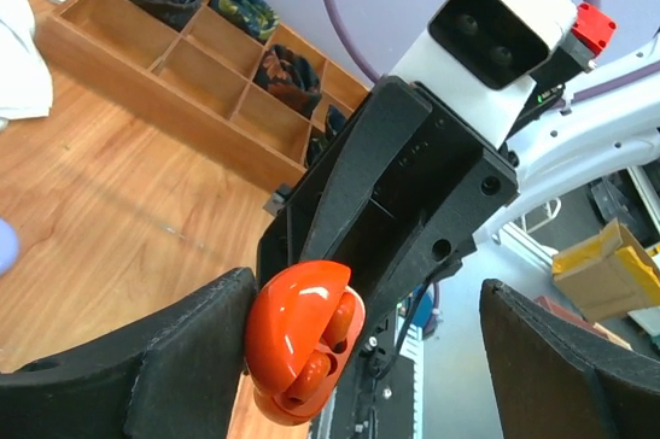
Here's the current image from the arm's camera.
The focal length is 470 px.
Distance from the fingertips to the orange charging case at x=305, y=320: three centimetres.
